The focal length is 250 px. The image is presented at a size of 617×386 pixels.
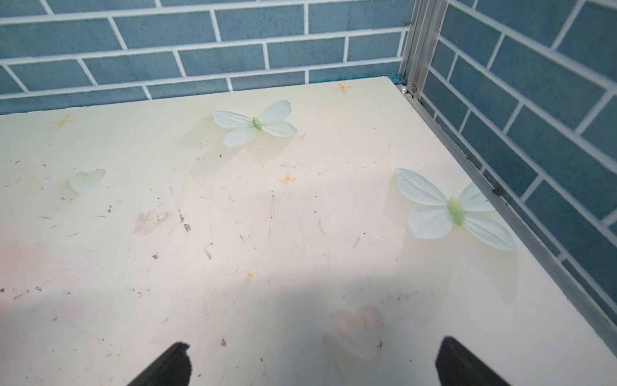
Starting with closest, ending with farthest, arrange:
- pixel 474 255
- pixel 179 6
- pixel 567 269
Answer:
pixel 474 255
pixel 567 269
pixel 179 6

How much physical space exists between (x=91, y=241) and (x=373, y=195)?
0.25 meters

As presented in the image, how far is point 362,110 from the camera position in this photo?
0.35 meters

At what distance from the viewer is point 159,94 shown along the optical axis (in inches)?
16.01

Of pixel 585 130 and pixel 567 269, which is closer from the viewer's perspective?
pixel 585 130

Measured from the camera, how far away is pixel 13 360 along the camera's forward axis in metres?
0.15

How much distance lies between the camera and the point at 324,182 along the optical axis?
0.26 m

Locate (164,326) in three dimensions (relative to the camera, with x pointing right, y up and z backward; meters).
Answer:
(-0.098, -0.086, -0.167)

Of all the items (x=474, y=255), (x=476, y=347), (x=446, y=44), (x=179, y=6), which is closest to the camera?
(x=476, y=347)

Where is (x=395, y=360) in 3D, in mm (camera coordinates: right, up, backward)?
(55, -99, -154)

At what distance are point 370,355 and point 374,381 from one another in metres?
0.01

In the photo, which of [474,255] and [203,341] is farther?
[474,255]

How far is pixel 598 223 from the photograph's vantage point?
215 mm

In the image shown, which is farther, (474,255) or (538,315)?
(474,255)

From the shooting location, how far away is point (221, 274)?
0.19 metres

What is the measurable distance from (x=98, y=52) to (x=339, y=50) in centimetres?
34.3

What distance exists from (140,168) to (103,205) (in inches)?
2.06

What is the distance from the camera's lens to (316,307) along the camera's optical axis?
0.577 ft

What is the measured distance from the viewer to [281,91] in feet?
1.26

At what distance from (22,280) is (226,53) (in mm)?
335

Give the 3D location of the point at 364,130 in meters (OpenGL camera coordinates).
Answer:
(0.071, 0.072, -0.320)

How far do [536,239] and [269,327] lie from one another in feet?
0.97

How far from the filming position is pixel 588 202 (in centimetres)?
22.0
